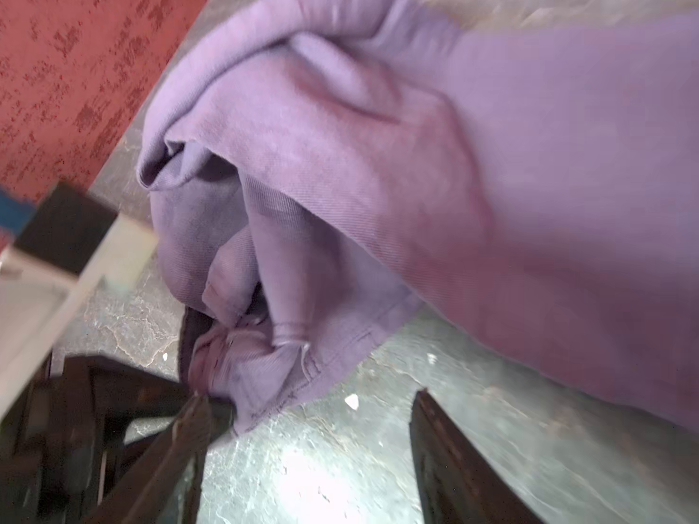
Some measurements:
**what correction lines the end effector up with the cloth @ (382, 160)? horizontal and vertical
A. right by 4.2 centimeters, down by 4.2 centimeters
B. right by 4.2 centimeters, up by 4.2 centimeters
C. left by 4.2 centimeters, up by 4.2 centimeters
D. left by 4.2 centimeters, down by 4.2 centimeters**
B. right by 4.2 centimeters, up by 4.2 centimeters

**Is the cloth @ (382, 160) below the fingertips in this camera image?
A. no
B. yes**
A. no

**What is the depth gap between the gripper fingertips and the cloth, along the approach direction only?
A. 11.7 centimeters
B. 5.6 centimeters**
A. 11.7 centimeters

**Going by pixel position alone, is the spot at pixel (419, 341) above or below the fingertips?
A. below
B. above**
B. above

